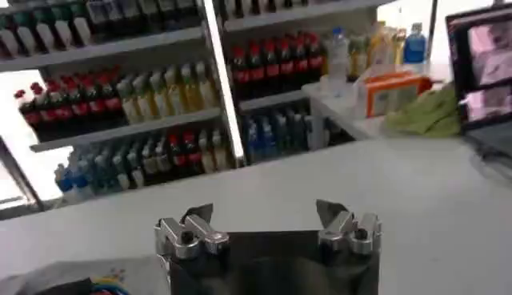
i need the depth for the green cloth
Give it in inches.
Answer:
23.1 inches
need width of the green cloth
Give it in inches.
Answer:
3.7 inches
